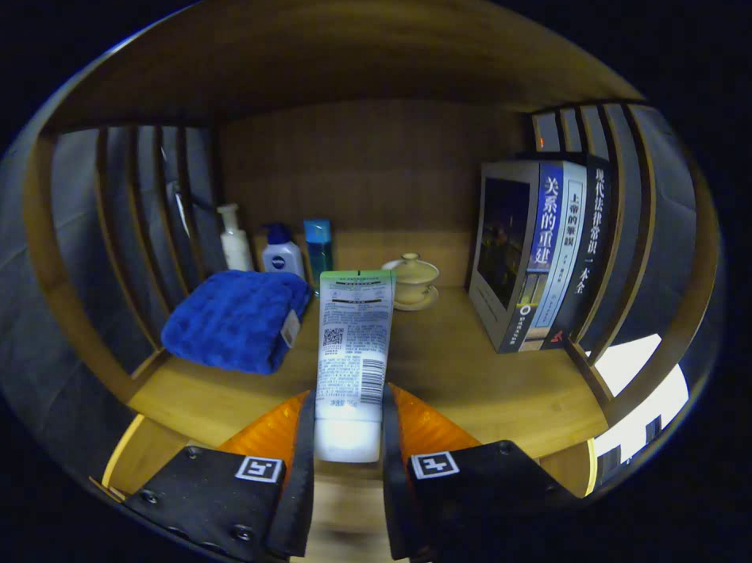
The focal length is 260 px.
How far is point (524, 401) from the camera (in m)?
0.20
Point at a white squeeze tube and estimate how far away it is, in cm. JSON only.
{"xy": [353, 344], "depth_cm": 12.9}
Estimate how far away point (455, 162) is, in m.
0.34
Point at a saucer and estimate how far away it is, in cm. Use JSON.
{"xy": [418, 306], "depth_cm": 36.7}
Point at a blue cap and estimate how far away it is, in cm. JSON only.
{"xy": [277, 235], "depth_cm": 40.7}
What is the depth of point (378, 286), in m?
0.13
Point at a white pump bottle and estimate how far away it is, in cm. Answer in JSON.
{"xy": [234, 240], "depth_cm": 42.6}
